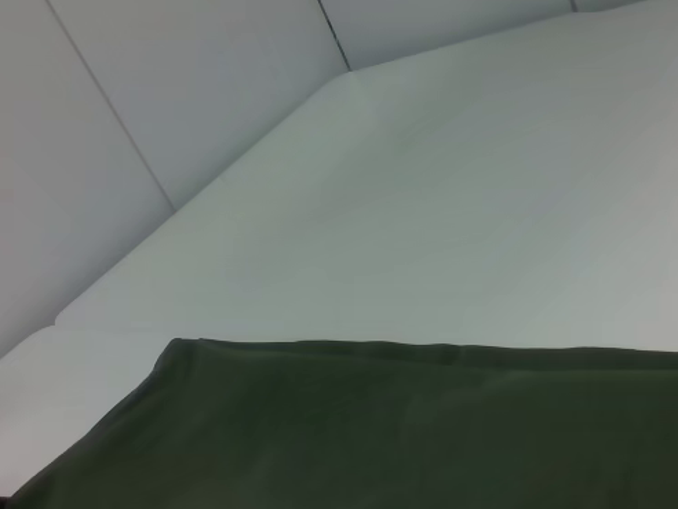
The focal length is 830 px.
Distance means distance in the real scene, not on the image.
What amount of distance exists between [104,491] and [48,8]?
61.4 centimetres

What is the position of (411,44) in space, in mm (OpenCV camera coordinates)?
(100, -290, 1161)

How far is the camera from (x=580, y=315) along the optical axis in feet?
1.64

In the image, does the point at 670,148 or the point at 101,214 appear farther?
the point at 101,214

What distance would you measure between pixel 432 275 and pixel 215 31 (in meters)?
0.62

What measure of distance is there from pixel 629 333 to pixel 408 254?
0.23 m

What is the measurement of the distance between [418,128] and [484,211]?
26.0cm

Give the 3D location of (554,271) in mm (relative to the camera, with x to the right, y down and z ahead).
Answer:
(141, 11, 552)

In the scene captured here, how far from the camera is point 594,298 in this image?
1.665ft

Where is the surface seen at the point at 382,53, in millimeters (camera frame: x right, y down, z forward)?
(62, -288, 1202)

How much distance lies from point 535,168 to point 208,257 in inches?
14.08

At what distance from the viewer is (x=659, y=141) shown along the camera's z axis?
641mm

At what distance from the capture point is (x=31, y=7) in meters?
0.94

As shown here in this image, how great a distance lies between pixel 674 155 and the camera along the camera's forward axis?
612 millimetres

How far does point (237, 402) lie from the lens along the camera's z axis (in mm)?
593

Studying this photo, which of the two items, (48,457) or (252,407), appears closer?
(252,407)

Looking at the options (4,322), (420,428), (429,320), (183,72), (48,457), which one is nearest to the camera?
(420,428)

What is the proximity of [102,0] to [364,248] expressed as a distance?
0.51 meters

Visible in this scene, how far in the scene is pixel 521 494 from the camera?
400mm

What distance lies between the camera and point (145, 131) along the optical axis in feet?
3.44

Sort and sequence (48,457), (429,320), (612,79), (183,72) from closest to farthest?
(429,320) < (48,457) < (612,79) < (183,72)

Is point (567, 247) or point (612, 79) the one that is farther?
point (612, 79)

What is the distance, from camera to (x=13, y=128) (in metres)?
0.93
